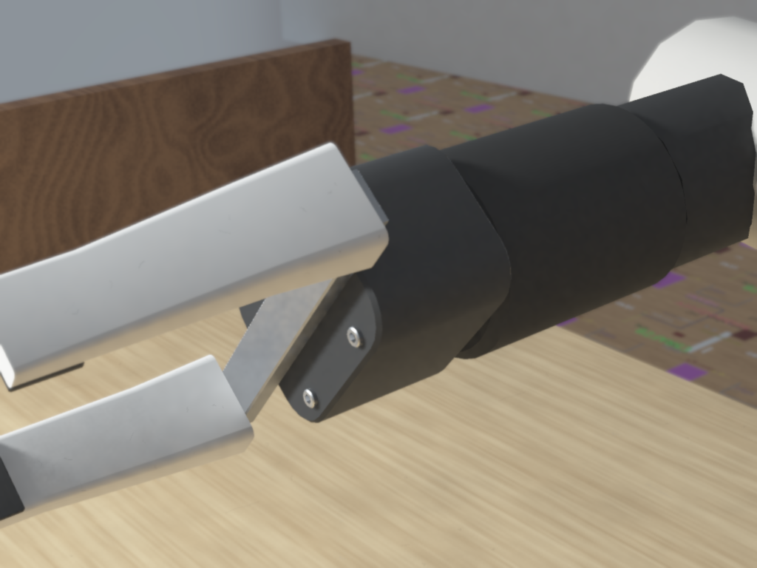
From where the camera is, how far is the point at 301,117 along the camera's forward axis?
106.0 cm

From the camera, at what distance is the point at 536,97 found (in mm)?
4365

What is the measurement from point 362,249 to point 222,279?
32mm

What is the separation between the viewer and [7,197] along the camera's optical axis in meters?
0.928

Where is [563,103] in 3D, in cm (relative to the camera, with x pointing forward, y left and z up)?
(428.8, -56.8, 55.4)

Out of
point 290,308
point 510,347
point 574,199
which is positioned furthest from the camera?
point 510,347

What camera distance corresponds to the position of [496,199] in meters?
0.355

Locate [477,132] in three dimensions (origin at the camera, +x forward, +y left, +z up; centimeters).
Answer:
(401.5, -28.5, 43.4)

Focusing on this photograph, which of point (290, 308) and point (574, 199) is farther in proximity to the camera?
point (574, 199)

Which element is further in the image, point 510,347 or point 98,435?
point 510,347

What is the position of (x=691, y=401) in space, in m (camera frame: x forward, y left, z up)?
(0.838, -0.188, -0.070)

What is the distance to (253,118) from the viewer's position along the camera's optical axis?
1.033 meters

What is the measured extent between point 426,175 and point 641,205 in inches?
2.63

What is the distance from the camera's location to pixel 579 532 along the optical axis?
2.324ft

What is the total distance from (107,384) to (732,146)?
56.4 centimetres

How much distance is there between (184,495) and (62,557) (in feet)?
0.257

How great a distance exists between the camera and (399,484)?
2.486 feet

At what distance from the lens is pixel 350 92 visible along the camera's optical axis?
108.2cm

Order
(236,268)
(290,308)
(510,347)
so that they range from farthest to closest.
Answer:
(510,347), (290,308), (236,268)

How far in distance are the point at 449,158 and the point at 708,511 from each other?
0.417 metres

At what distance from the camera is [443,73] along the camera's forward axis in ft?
15.398

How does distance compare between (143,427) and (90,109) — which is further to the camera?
(90,109)

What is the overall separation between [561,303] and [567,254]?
0.015 meters
